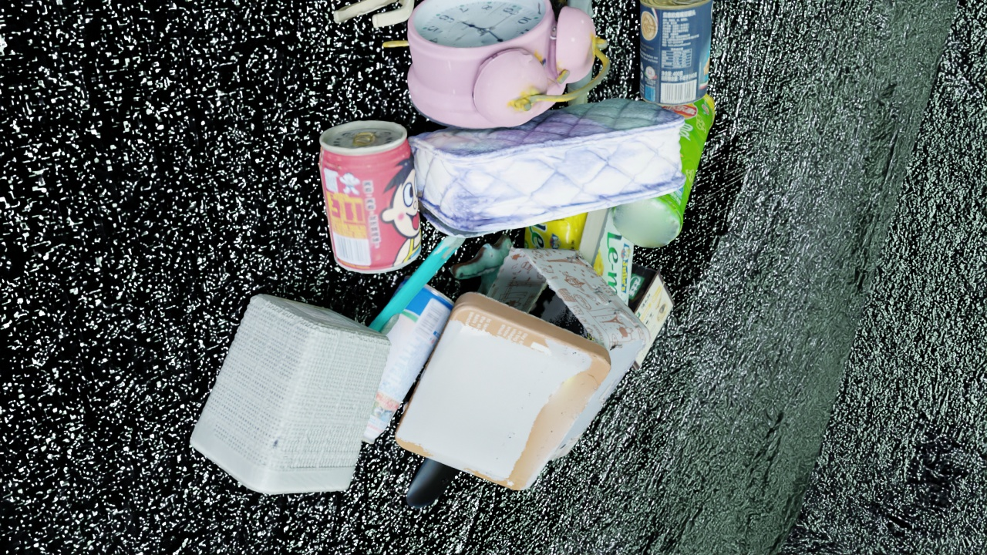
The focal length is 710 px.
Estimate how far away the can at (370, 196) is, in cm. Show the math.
Edge pixels: (360, 121), (381, 272)
Physical size parallel to the image plane ≈ 11.0 cm
Size in pixels = √((381 - 360)² + (272 - 121)²) = 152 px
Distance = focal length · physical size / size in pixels = 710 · 11.0 / 152 = 51.4 cm
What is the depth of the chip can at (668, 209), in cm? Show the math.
Edge pixels: (711, 96), (632, 243)
Physical size parallel to the image plane ≈ 18.3 cm
Size in pixels = √((711 - 632)² + (243 - 96)²) = 167 px
Distance = focal length · physical size / size in pixels = 710 · 18.3 / 167 = 77.8 cm
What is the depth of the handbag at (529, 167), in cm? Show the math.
Edge pixels: (417, 190), (679, 143)
Physical size parallel to the image plane ≈ 20.2 cm
Size in pixels = √((679 - 417)² + (190 - 143)²) = 266 px
Distance = focal length · physical size / size in pixels = 710 · 20.2 / 266 = 53.9 cm
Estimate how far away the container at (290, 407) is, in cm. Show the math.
Edge pixels: (322, 307), (260, 493)
Physical size parallel to the image plane ≈ 13.9 cm
Size in pixels = √((322 - 260)² + (493 - 307)²) = 196 px
Distance = focal length · physical size / size in pixels = 710 · 13.9 / 196 = 50.4 cm
